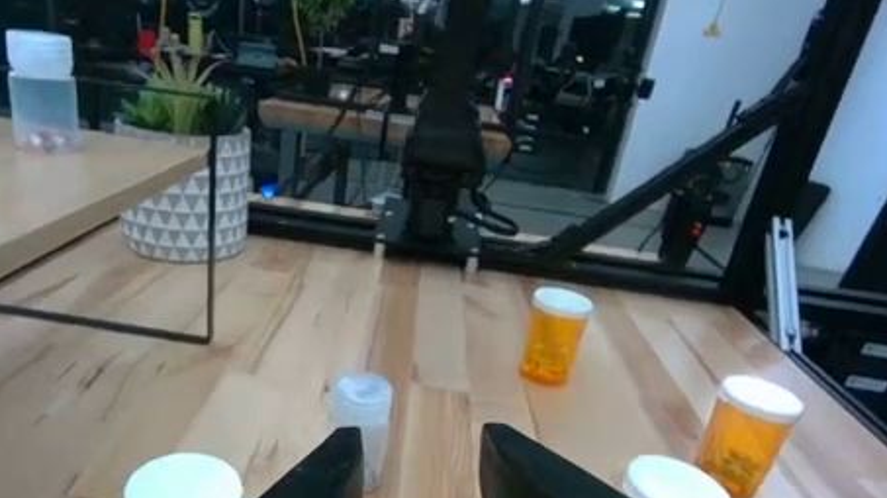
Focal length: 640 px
Suppose the white bottle @ (40, 51) gets packed so it sits right over the white cap @ (666, 483). In the photo, does the white bottle @ (40, 51) move right or left?
right
If the arm is centered on the white cap @ (666, 483) and needs to be centered on the white bottle @ (40, 51), does it move right or left in the camera view?
left
